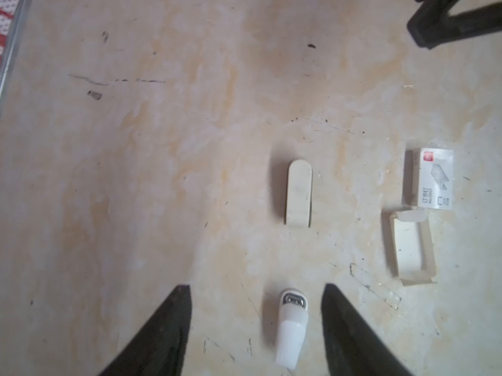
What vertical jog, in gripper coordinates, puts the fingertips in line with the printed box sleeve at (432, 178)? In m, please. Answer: down: 0.025 m
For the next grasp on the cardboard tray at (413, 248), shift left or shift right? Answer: right
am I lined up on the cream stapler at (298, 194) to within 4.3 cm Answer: no
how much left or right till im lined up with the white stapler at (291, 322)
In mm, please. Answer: right: 34 mm
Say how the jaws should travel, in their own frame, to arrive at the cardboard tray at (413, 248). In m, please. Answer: right: 0.160 m; down: 0.089 m; forward: 0.113 m
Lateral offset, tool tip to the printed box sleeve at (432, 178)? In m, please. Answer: right: 0.172 m
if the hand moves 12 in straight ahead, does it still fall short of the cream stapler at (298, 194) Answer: no
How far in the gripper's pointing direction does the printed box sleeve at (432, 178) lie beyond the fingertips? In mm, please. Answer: 133 mm
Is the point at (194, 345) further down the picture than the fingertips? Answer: yes
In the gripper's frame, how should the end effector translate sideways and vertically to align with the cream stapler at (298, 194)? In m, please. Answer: right: 0.043 m; down: 0.037 m
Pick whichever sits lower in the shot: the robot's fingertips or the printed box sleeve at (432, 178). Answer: the robot's fingertips
